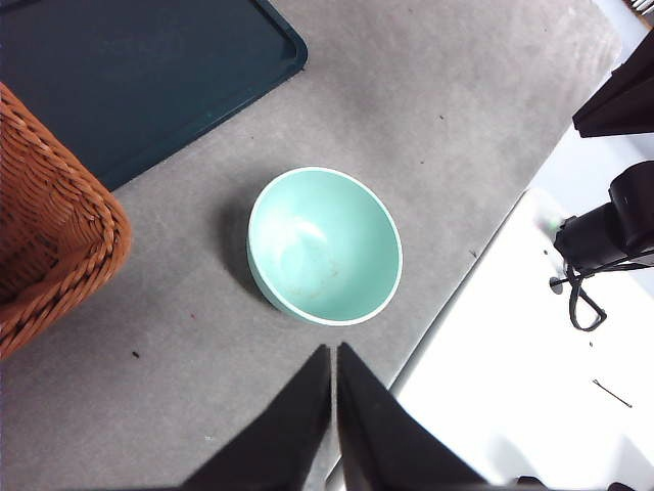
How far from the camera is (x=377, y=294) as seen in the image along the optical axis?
1.168ft

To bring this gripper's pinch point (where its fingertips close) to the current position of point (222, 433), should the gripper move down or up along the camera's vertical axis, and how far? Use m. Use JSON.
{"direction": "down", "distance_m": 0.094}

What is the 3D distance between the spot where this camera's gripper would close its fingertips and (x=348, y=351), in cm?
0.3

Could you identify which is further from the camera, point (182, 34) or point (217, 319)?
point (182, 34)

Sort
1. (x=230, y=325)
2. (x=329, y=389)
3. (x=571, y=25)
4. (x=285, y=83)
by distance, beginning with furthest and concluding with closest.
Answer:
1. (x=571, y=25)
2. (x=285, y=83)
3. (x=230, y=325)
4. (x=329, y=389)

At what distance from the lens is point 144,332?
1.011 ft

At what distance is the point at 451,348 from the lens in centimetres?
41.2

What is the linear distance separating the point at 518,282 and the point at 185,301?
0.329 m

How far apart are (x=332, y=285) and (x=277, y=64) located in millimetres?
216

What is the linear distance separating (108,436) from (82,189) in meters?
0.147

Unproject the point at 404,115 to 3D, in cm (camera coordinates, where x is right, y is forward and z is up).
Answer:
(7.3, 49.2, 13.9)

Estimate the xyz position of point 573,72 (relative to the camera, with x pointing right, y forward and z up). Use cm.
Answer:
(34.9, 68.1, 25.4)

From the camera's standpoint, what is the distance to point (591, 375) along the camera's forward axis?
0.475 meters

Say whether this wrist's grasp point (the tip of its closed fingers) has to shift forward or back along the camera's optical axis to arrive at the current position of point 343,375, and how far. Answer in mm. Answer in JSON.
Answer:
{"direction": "back", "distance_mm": 21}

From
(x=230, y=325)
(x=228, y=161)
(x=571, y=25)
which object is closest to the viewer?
(x=230, y=325)

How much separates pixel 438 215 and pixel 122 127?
292 mm

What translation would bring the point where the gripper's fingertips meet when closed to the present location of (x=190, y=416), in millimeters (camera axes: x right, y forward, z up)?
(-95, 180, -81)

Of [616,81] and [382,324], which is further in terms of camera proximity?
[382,324]

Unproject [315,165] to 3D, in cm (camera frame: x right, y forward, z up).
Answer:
(-1.8, 42.0, 7.3)

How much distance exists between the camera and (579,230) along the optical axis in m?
0.491

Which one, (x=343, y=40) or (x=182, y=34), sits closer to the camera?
(x=182, y=34)

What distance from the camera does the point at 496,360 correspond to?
429mm

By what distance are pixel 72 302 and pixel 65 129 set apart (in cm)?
15.2

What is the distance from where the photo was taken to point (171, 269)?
1.082ft

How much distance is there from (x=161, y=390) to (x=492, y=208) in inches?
14.53

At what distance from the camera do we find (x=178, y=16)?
404 mm

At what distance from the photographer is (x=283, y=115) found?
422 mm
